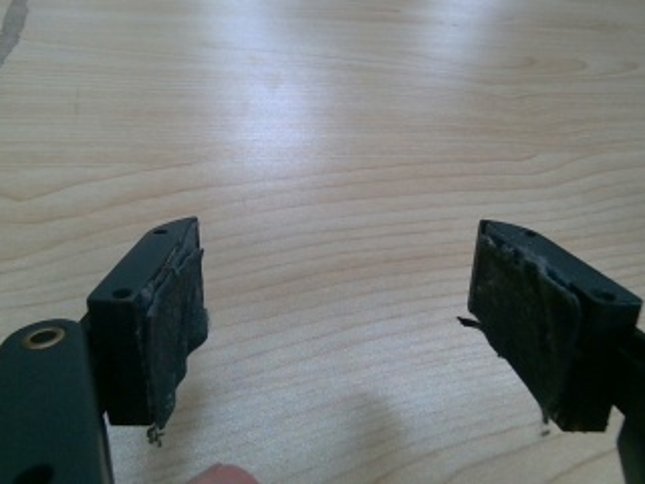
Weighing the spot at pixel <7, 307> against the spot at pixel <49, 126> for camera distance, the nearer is the spot at pixel <7, 307>.
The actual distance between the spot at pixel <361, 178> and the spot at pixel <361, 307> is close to 6 cm.
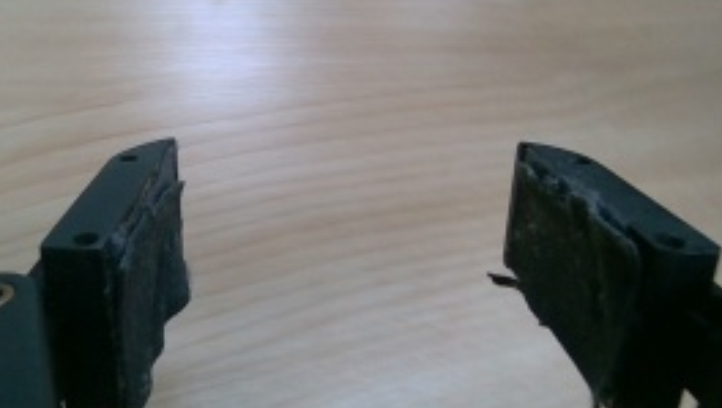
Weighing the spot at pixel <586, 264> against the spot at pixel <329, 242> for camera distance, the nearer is the spot at pixel <586, 264>.
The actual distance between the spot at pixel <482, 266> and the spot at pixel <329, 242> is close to 4 cm.
